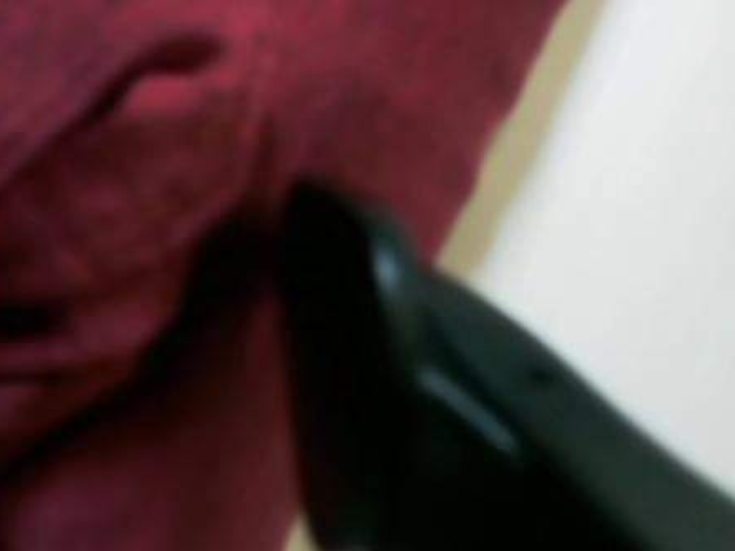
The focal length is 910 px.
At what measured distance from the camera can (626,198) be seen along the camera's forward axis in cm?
16.8

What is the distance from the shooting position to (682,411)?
6.35 inches

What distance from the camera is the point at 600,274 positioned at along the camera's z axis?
16.5 cm

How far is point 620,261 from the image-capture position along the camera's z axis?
0.545 feet

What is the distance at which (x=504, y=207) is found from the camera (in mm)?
167

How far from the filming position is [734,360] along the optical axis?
0.535 ft

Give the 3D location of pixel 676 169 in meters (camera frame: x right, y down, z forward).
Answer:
(0.048, -0.017, 0.168)

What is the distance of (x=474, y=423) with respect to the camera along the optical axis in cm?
8.0

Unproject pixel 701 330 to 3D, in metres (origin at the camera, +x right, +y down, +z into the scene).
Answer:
(0.051, 0.009, 0.164)

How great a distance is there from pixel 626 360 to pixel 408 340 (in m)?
0.09

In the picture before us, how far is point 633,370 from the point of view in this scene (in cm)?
16.3

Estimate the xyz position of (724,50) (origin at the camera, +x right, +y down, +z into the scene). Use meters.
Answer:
(0.056, -0.037, 0.171)

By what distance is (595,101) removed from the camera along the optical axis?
170 millimetres
